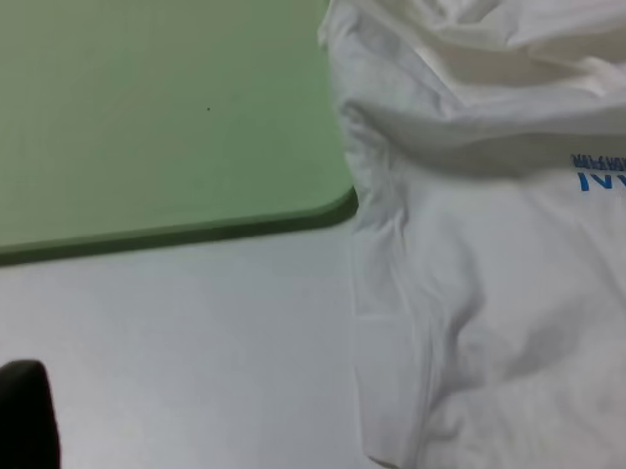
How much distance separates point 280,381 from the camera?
0.363 metres

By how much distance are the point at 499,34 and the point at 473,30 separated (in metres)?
0.017

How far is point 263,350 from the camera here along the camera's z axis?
372 millimetres

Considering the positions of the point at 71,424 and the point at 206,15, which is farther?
the point at 206,15

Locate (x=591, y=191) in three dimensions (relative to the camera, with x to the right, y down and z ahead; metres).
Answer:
(0.151, -0.023, 0.403)

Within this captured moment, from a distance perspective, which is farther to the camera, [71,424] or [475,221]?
[475,221]

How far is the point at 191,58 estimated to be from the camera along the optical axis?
0.464 m

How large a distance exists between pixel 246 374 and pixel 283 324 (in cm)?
3.1

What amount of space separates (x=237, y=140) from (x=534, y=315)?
18.9 cm

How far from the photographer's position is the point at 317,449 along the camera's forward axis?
1.139 feet

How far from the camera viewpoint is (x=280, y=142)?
1.412 feet

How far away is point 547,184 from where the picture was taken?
407 millimetres

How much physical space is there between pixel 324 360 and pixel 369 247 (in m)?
0.066

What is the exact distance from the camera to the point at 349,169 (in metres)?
0.403

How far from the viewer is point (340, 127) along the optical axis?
0.395 m

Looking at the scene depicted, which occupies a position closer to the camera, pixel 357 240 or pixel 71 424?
pixel 71 424

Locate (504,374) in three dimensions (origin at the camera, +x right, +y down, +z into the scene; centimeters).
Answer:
(9.2, 6.7, 35.9)

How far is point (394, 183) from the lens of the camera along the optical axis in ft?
1.353

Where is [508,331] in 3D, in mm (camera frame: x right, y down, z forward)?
(96, 48, 369)

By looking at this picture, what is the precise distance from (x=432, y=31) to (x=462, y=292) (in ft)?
0.541

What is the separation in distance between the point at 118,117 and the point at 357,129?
14.6 cm
